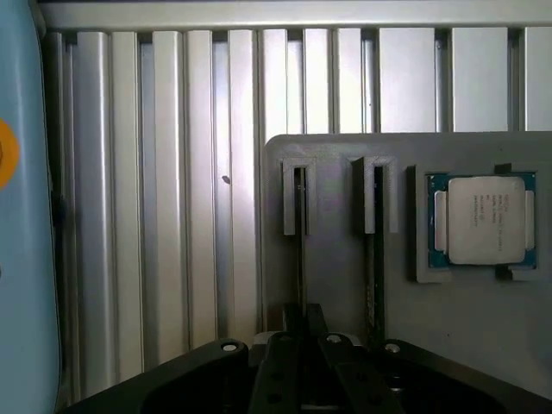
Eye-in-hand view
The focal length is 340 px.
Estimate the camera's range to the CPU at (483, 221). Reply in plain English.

It's roughly 161 mm from the lens.

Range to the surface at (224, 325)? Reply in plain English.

It's about 185 mm away.

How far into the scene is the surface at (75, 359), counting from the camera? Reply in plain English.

181 mm, roughly.

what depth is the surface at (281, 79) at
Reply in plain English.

Depth: 182 mm.

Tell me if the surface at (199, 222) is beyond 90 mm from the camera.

yes

